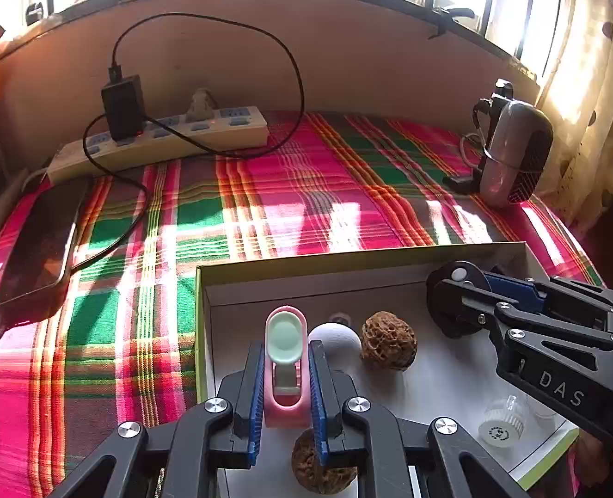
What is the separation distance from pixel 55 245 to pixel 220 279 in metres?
0.147

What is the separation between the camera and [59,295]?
0.135 metres

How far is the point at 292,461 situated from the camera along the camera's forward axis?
0.297ft

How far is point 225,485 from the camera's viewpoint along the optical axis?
0.282 feet

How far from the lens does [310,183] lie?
9.92 inches

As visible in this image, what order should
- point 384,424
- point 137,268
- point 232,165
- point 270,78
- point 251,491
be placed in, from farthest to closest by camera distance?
point 270,78, point 232,165, point 137,268, point 251,491, point 384,424

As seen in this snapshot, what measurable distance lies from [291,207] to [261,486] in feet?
0.614

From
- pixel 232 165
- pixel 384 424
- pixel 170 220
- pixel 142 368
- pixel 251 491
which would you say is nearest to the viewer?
pixel 384 424

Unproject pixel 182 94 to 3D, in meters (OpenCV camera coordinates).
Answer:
(-0.163, -0.218, 0.323)

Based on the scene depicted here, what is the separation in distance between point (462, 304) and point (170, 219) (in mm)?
204

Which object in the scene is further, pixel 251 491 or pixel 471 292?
pixel 471 292

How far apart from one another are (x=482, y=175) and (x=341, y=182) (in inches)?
6.81

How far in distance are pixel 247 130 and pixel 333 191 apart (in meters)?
0.116

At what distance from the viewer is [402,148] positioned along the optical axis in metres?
0.352

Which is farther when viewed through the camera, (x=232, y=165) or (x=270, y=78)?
(x=270, y=78)

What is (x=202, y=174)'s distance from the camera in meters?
0.246

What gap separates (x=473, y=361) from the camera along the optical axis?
0.146 m

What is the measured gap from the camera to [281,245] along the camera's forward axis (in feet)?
0.631

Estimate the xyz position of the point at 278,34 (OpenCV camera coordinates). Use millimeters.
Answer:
(-30, -293, 306)

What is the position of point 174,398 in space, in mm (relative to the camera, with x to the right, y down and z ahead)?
(-64, 72, 113)

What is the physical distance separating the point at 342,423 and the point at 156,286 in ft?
0.449

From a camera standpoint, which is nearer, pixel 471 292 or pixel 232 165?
pixel 471 292

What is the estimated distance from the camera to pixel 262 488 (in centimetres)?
9.0
